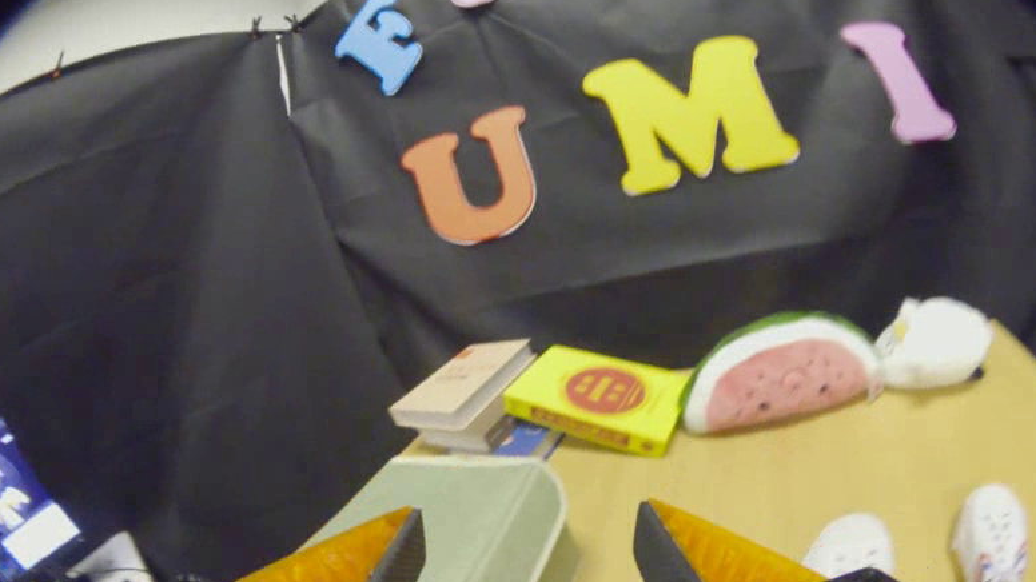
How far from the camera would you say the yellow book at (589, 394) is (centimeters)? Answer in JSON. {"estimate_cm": 59.8}
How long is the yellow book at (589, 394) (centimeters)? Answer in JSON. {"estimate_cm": 24.1}
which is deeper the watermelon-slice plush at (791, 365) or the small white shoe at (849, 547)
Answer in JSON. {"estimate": "watermelon-slice plush"}
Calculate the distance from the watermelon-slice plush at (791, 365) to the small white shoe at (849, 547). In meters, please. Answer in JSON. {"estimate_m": 0.294}
